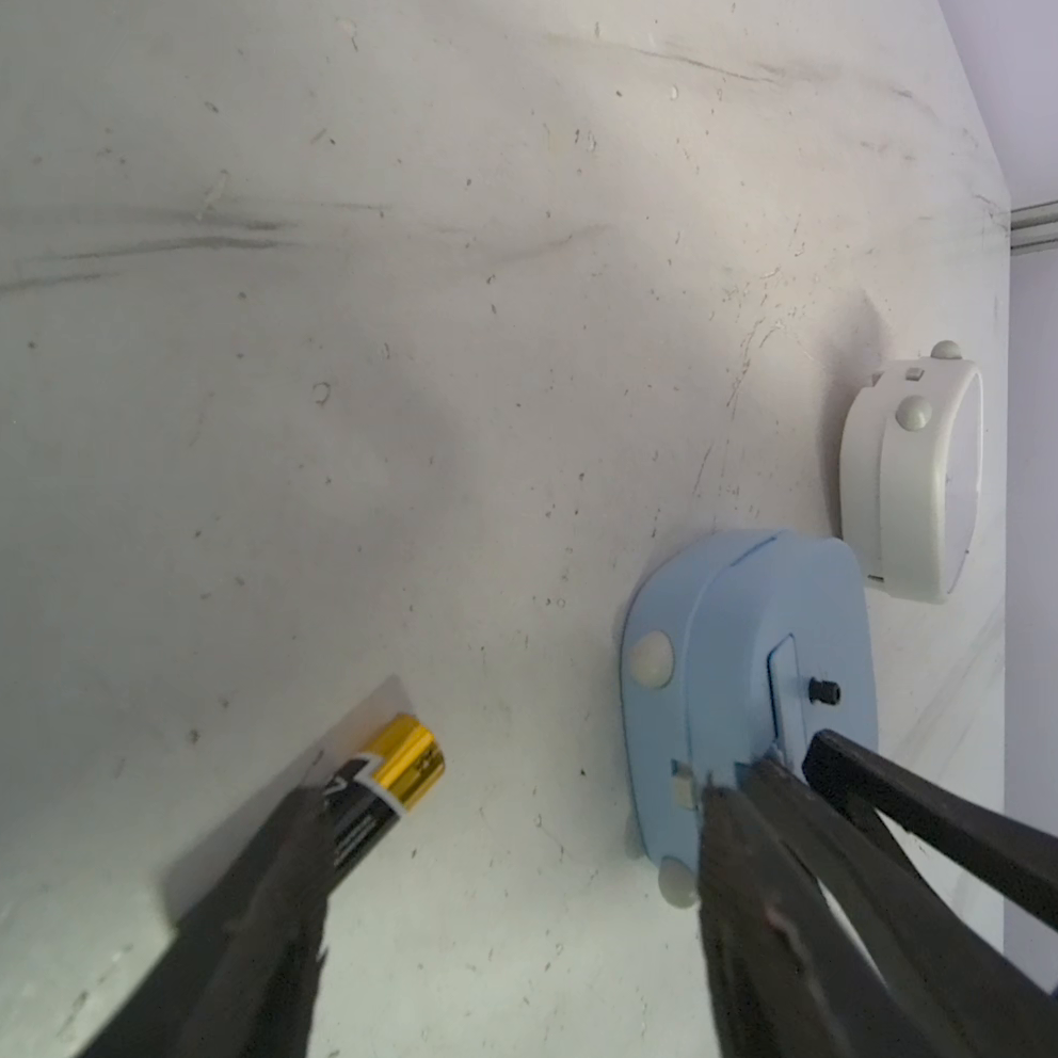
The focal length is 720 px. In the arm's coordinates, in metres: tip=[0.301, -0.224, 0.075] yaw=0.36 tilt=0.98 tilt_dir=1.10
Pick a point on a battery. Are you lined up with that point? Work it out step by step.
Battery: at (385, 776)
Going straight down, the gripper lands at: (300, 747)
Offset right in the image ~ 0.011 m
Offset up in the image ~ -0.005 m
Image right, in the arm's axes = (cos(yaw), sin(yaw)) = (cos(0.36), sin(0.36)) = (0.936, 0.352)
Image up, in the arm's axes = (-sin(yaw), cos(yaw)) = (-0.352, 0.936)
Move = offset right * image right + offset up * image up = 0.011 * (0.936, 0.352) + (-0.005) * (-0.352, 0.936) = (0.012, -0.001) m
Target = tip + move = (0.301, -0.224) + (0.012, -0.001) = (0.313, -0.225) m
Length of the move = sqrt(0.012**2 + (-0.001)**2) = 0.012 m
Lined up (within 0.02 m)? 0.012 < 0.02, so yes
